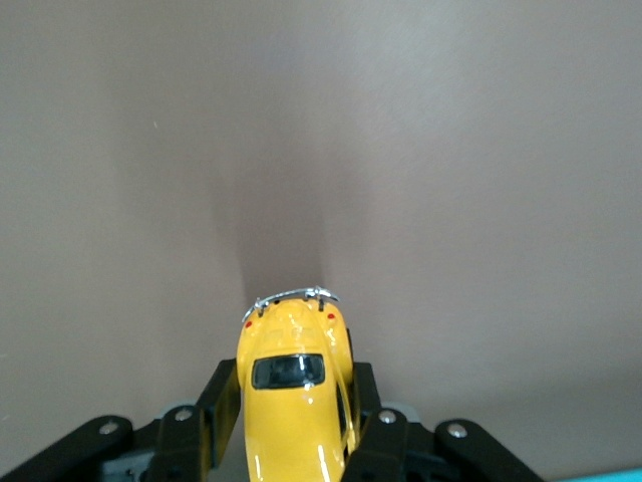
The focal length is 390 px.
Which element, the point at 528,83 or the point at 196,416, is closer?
the point at 196,416

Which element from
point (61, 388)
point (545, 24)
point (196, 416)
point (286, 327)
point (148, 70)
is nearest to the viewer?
point (196, 416)

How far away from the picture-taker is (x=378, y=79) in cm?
21.2

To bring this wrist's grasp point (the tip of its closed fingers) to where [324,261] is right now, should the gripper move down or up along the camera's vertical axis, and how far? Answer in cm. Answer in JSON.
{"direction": "up", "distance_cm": 4.9}

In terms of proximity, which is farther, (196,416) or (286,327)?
(286,327)

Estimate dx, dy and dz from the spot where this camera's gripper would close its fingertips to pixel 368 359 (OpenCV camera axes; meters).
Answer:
(0.037, 0.009, 0.064)

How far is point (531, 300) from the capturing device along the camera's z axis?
0.710 ft

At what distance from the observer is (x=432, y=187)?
0.21 m

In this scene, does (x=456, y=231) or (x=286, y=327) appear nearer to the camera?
(x=286, y=327)

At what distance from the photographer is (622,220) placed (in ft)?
0.68

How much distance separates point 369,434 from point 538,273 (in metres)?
0.16

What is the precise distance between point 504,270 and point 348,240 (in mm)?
88

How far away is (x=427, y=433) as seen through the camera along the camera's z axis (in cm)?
11.4

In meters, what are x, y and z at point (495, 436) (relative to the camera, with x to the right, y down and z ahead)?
(0.101, 0.113, 0.226)

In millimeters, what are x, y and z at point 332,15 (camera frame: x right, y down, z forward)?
(5, -124, 211)

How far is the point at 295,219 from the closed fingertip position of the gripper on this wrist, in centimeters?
9.5

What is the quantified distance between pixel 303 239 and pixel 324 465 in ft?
0.40

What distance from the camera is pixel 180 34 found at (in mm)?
219

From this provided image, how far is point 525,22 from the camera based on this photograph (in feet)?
0.67

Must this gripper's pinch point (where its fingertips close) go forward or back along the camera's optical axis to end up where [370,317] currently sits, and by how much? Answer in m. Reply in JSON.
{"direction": "forward", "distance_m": 0.061}

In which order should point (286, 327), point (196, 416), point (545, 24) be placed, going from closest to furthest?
point (196, 416) → point (286, 327) → point (545, 24)

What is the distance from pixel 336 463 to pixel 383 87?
7.17 inches

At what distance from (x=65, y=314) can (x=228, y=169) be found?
0.457 ft

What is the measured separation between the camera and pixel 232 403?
14.5 cm

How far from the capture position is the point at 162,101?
224 mm

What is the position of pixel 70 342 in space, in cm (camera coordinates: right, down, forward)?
(-15.9, 6.3, 24.3)

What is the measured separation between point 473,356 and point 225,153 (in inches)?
7.28
